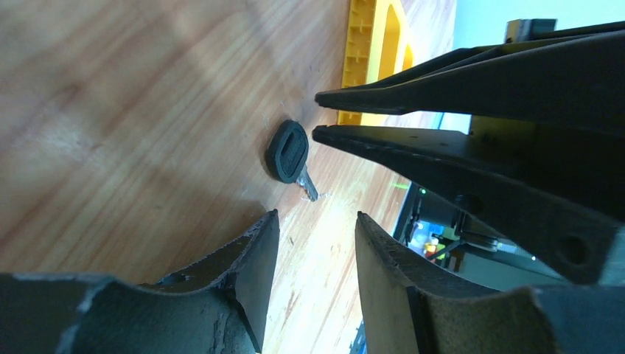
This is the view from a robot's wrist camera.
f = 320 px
What's the spacing between the jaw tips and the key? Use metres. Number only. -> 0.033
